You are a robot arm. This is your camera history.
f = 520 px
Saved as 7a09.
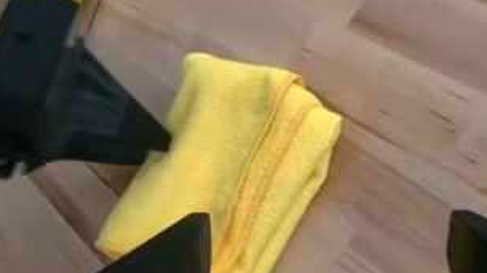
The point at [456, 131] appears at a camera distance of 0.263 m.
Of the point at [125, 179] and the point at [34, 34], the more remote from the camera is the point at [125, 179].
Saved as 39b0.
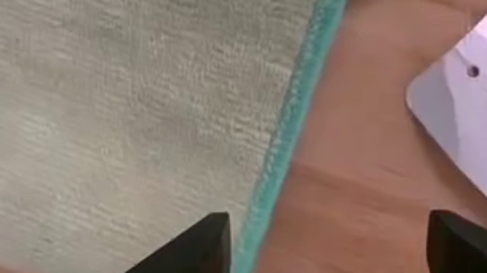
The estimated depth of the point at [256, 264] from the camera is 0.156 m.
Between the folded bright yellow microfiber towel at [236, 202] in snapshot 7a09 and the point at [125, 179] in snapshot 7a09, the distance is 0.120 m.
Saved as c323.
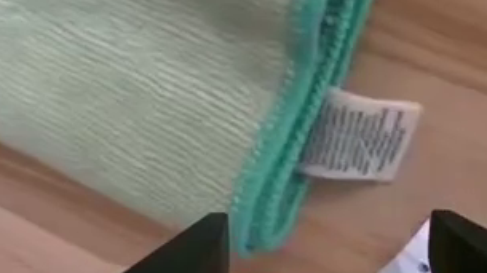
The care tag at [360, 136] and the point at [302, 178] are 0.021 m apart.
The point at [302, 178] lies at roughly 0.143 m from the camera.
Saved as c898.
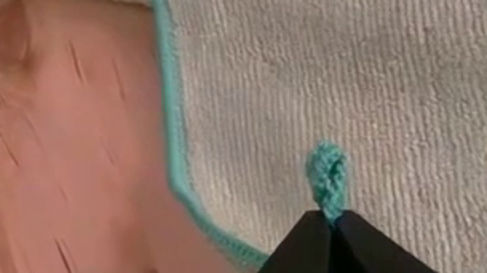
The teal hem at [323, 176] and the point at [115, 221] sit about 0.078 m from each other.
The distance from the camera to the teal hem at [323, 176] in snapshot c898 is 0.121 m.
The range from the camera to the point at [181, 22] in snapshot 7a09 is 0.398 m.
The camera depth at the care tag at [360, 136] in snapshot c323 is 0.133 m.
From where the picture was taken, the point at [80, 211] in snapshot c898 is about 0.173 m away.
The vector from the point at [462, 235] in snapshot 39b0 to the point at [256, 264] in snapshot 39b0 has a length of 0.080 m.
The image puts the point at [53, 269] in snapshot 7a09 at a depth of 0.407 m.
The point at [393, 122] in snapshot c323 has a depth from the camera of 0.129 m.
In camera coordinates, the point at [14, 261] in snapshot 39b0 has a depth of 0.176 m.
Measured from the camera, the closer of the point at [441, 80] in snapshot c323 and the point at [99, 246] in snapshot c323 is the point at [441, 80] in snapshot c323.
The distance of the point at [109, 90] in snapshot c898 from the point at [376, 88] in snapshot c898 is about 0.089 m.
